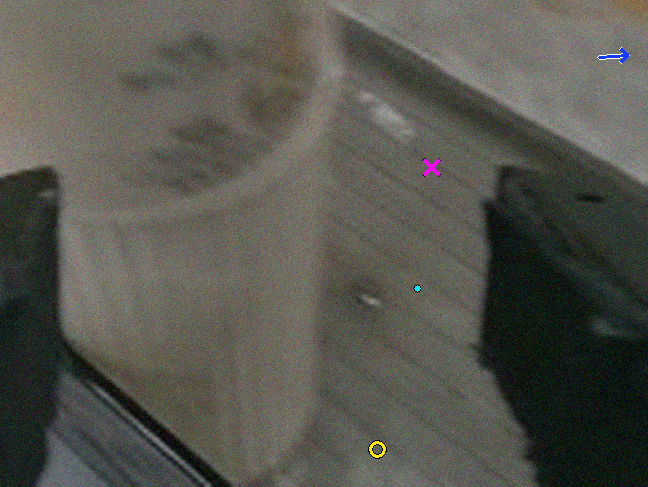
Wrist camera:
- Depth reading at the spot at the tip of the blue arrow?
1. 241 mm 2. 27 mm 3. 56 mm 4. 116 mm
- 1. 241 mm
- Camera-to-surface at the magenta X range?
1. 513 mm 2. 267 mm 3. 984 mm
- 2. 267 mm
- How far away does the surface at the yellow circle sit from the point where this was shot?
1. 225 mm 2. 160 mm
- 1. 225 mm
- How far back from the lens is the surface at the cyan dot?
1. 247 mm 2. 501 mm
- 1. 247 mm
